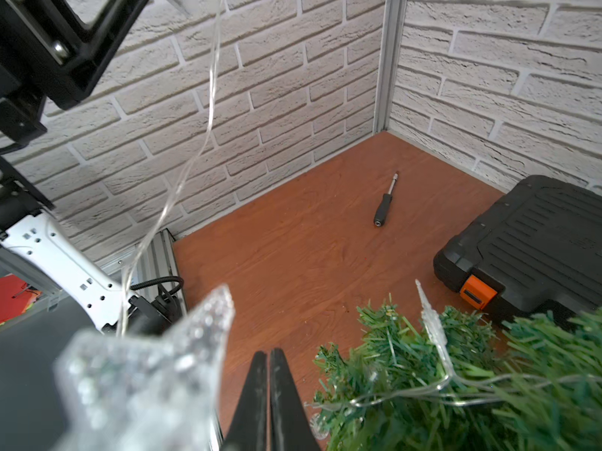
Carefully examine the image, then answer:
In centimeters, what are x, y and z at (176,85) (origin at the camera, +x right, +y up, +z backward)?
(-25.2, 26.3, -47.6)

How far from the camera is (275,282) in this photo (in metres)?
0.519

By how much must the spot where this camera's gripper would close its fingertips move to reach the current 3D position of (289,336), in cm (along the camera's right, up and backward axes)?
(-1.3, -13.5, -35.6)

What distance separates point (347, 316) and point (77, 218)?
612 mm

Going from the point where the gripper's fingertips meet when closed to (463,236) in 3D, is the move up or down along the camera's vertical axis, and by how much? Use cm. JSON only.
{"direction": "up", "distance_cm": 3.3}

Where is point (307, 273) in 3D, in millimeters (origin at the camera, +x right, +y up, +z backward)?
(8, -92, -525)

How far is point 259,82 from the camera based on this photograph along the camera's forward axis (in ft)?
1.874

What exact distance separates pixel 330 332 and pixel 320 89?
556 mm

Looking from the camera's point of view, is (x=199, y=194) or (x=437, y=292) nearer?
(x=437, y=292)

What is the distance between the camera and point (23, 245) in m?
0.291

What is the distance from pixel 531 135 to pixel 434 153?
8.53 inches

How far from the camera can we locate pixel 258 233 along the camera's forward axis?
0.609m

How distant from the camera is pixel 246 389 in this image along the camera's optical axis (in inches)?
2.91

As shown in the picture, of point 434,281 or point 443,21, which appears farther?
point 443,21

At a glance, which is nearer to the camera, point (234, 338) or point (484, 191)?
point (234, 338)

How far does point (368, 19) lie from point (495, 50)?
0.917 feet

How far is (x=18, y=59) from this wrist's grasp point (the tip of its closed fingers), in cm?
17.9

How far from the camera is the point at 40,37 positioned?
0.107m

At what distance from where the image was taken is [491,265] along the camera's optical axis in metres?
0.421

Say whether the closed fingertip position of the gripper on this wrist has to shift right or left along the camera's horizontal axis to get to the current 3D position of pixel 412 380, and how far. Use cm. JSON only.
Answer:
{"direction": "right", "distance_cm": 6.8}

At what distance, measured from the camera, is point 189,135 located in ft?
1.789

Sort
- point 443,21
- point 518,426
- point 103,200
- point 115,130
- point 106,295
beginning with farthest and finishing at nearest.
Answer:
point 443,21 → point 103,200 → point 115,130 → point 106,295 → point 518,426

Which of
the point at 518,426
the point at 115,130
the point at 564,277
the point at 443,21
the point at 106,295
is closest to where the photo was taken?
the point at 518,426

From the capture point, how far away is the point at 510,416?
0.384 ft

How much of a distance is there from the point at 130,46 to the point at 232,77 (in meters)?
0.195

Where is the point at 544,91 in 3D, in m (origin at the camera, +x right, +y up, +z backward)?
(0.431, 0.224, -0.512)

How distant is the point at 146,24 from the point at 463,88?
667mm
